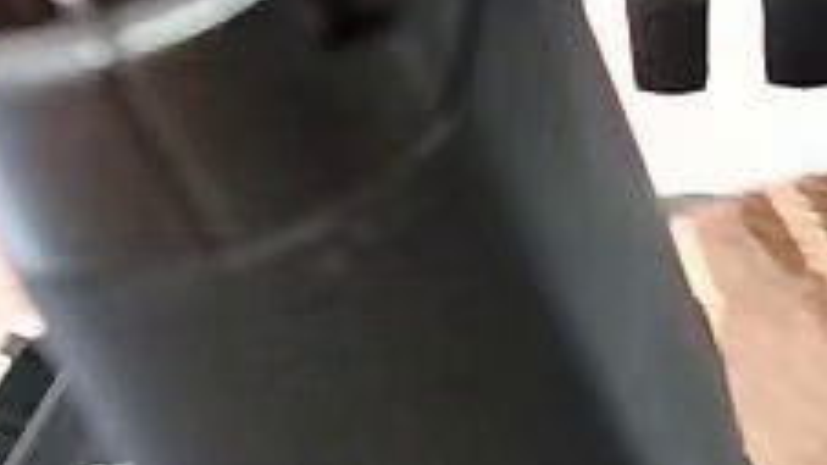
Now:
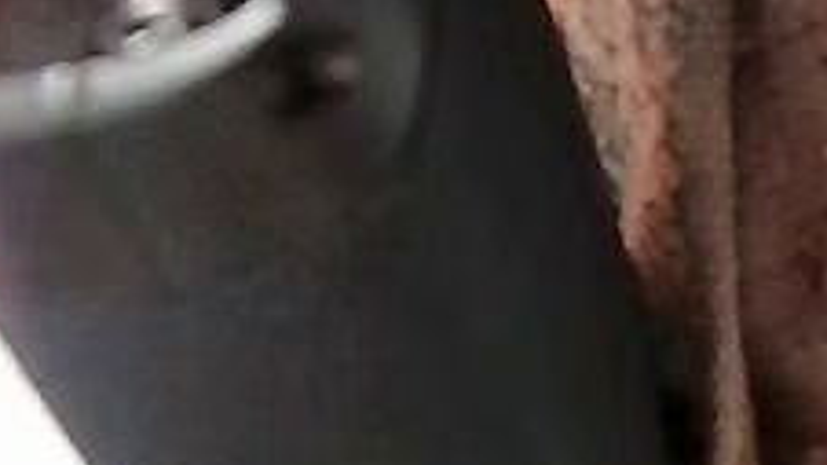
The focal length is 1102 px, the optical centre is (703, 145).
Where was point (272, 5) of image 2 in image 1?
moved
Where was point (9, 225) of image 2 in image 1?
on the gripper
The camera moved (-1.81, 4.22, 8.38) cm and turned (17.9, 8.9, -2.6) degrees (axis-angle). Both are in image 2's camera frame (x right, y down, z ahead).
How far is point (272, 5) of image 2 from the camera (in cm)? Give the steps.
Same point in image 1: it moved, so can't triangulate
Depth ≈ 5.6 cm
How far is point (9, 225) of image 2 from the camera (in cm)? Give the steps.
Same point in image 1: it moves with the camera, so can't triangulate
Depth ≈ 5.9 cm
